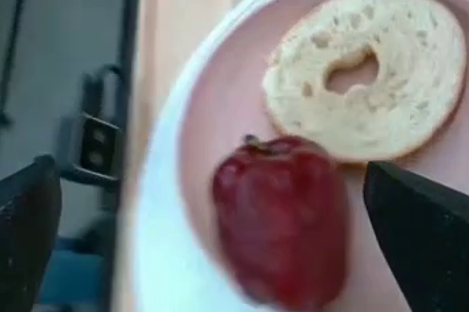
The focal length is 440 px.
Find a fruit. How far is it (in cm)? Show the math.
Location: (280, 218)
Opposite edges: (279, 138), (279, 308)
Size in pixels = 308 - 138 = 170 px
Real size ≈ 8.0 cm
Distance = focal length × real size / size in pixels = 440 × 8.0 / 170 = 20.7 cm
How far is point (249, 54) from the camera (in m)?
0.305
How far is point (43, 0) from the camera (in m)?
2.542
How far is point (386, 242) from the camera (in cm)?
9.6
